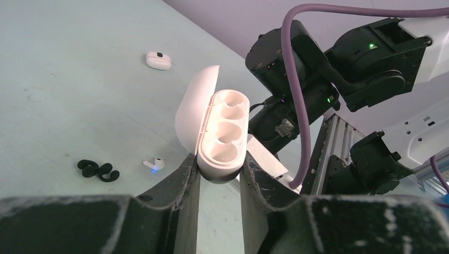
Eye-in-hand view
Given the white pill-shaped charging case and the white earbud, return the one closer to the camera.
The white pill-shaped charging case
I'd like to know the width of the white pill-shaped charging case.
40 mm
